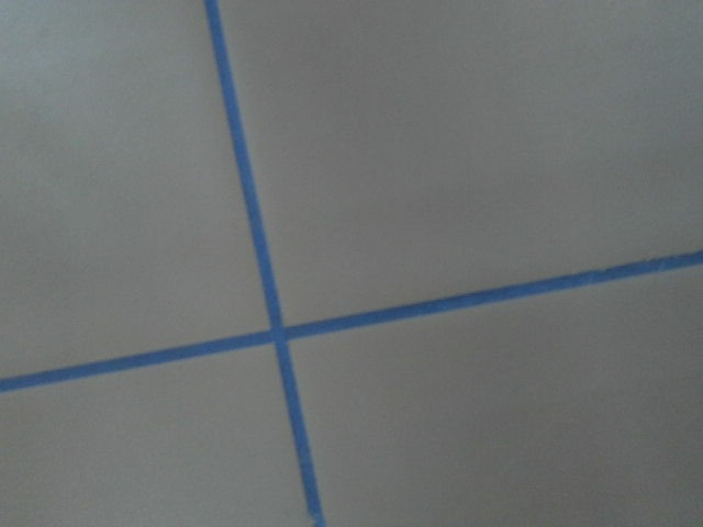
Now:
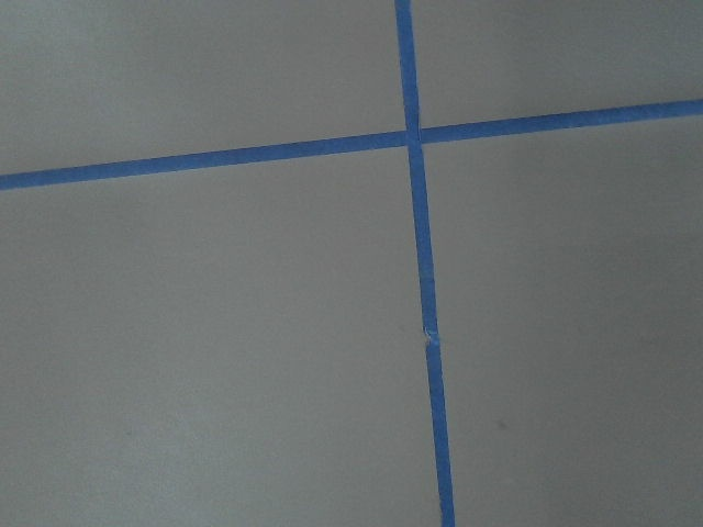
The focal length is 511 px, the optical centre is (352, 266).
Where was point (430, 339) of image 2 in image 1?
[315, 522]
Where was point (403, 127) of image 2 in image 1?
[268, 328]
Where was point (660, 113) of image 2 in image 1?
[500, 296]
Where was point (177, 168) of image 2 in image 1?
[67, 378]
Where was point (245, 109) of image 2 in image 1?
[127, 320]
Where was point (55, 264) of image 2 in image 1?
out of view
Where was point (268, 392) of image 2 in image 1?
out of view
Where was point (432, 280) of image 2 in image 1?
[309, 467]
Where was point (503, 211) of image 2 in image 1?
[369, 396]
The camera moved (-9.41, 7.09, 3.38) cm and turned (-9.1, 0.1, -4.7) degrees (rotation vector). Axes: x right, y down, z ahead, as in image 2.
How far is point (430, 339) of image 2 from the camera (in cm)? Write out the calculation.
Match in image 1: (315, 522)
Lens distortion: small
Without the rotation = (315, 522) rotated by (9.1, -0.1, 4.7) degrees = (300, 424)
Parallax in x = 300 - 430 = -130 px
Pixels from centre = 300 - 352 = -52 px
Depth = (focal length * move right - pixels from centre * move ahead) / parallax = (511 * (-9.41) - (-52) * 3.38) / (-130) = (-4808.51 - (-175.76)) / (-130) = -4632.75 / (-130) = 35.6 cm
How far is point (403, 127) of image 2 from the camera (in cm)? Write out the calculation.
Match in image 1: (268, 328)
Lens distortion: small
Without the rotation = (268, 328) rotated by (9.1, -0.1, 4.7) degrees = (266, 240)
Parallax in x = 266 - 403 = -137 px
Pixels from centre = 266 - 352 = -86 px
Depth = (focal length * move right - pixels from centre * move ahead) / parallax = (511 * (-9.41) - (-86) * 3.38) / (-137) = (-4808.51 - (-290.68)) / (-137) = -4517.83 / (-137) = 33.0 cm
